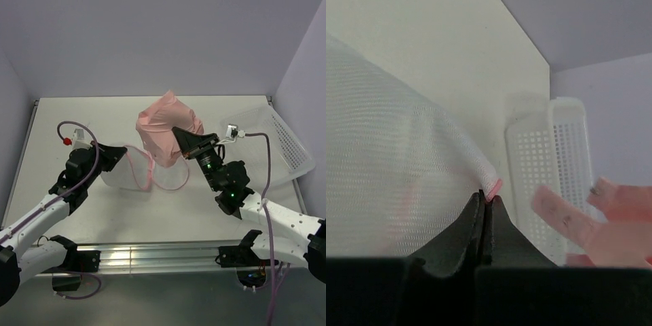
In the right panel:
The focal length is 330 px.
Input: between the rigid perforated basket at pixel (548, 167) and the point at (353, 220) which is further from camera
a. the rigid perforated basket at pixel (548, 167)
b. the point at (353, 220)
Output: a
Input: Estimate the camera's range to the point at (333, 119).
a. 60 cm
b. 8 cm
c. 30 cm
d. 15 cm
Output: c
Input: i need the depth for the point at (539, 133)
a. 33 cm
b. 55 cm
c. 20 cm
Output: b
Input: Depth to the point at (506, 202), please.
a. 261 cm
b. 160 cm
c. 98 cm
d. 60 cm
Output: d
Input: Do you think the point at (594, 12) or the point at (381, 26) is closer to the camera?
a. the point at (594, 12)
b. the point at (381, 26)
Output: b
